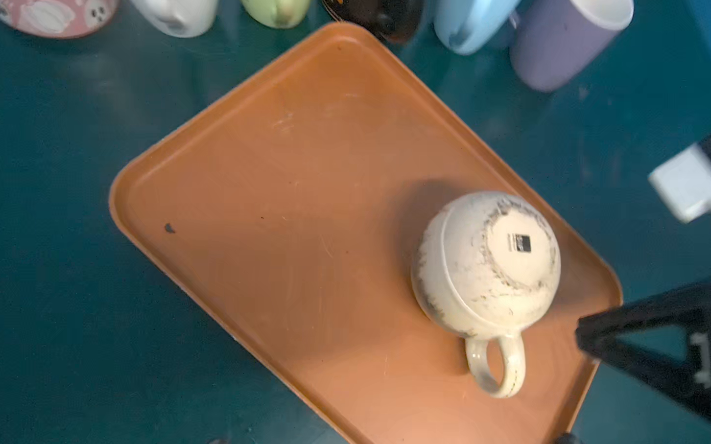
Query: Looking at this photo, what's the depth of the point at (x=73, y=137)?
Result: 267 millimeters
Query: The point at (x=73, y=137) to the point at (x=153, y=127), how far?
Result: 50 millimeters
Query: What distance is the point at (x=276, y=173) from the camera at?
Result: 282 millimeters
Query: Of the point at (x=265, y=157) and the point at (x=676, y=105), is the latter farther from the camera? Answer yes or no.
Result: Yes
